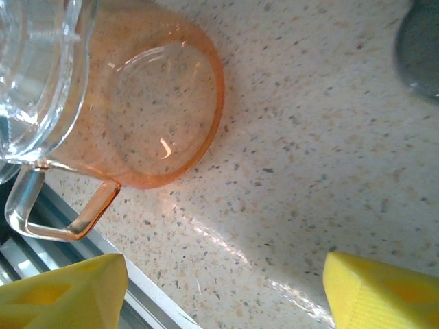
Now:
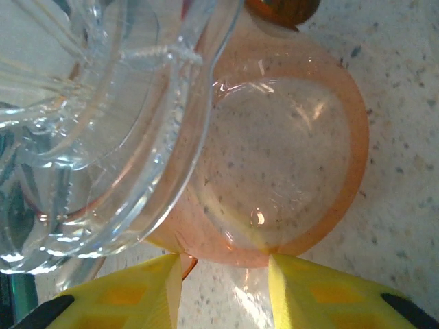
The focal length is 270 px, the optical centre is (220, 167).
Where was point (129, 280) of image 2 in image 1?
on the gripper
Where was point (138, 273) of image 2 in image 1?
on the gripper
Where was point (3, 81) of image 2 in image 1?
out of view
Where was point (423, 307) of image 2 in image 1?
on the gripper
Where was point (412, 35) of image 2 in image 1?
out of view
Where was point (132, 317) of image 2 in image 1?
on the gripper
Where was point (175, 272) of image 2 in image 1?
on the gripper
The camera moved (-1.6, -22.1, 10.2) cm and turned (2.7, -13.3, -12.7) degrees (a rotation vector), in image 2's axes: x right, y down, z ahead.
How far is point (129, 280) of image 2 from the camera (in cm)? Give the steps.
Same point in image 1: it moves with the camera, so can't triangulate
Depth: about 7.1 cm
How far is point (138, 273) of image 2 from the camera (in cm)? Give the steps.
Same point in image 1: it moves with the camera, so can't triangulate
Depth: about 7.5 cm
